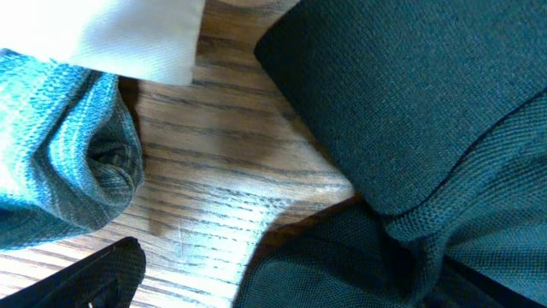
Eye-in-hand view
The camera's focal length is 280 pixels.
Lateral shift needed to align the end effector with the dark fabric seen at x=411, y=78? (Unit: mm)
It comes to 37 mm to the right.
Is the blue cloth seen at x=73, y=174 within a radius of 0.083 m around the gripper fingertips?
Yes.
